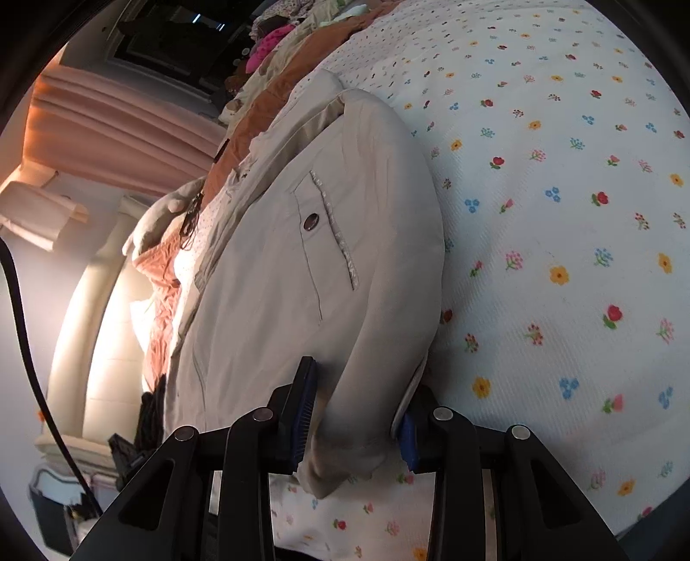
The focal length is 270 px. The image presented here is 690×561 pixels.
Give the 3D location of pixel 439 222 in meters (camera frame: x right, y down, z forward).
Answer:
(0.037, -0.030, 0.100)

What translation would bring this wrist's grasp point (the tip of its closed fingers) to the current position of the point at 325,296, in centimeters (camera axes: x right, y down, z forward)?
(-1.3, -3.7, 2.0)

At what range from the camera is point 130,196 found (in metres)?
1.418

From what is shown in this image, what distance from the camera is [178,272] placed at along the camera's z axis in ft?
3.095

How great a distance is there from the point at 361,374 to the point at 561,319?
7.2cm

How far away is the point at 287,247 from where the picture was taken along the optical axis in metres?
0.199

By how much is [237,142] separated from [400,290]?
2.797 ft

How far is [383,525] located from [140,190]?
221.0 centimetres

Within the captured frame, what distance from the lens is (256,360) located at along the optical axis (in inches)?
6.89

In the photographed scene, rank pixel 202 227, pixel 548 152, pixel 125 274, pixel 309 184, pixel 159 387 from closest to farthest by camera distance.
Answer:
pixel 548 152 < pixel 309 184 < pixel 159 387 < pixel 202 227 < pixel 125 274

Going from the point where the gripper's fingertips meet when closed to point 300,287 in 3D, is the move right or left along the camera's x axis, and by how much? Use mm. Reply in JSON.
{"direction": "left", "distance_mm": 30}

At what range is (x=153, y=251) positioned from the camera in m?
1.028

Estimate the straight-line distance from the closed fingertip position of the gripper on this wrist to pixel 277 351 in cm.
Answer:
5.3

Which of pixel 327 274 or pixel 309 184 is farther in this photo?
pixel 309 184

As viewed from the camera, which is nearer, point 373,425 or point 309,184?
point 373,425

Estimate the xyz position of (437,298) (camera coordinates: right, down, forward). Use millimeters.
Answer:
(33, 0, 93)

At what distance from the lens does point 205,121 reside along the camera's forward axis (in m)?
1.211

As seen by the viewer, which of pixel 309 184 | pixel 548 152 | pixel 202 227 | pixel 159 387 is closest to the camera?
pixel 548 152

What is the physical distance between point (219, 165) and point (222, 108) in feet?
4.344

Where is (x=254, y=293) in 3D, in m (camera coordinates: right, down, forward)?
(-0.076, -0.004, 0.210)

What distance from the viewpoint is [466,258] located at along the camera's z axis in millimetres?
101

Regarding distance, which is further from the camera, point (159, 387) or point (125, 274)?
point (125, 274)

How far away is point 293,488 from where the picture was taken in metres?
0.137

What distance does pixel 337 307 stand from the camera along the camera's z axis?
135 mm

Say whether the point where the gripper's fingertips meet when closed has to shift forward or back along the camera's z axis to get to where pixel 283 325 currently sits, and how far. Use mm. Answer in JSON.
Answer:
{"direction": "forward", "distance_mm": 36}

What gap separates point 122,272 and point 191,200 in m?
0.687

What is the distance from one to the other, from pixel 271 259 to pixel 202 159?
5.690 feet
